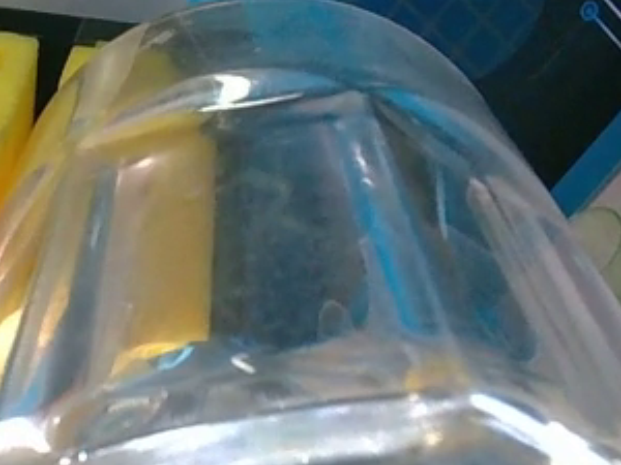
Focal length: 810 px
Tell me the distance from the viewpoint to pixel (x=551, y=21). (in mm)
It's about 739 mm away.
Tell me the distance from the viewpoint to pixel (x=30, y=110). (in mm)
It's about 132 mm away.
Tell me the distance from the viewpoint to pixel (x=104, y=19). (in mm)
It's about 157 mm away.
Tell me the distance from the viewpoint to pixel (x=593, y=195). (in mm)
It's about 741 mm away.
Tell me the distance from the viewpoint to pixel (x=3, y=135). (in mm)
It's about 114 mm away.
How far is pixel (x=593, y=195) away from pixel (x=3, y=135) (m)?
I get 0.696 m.
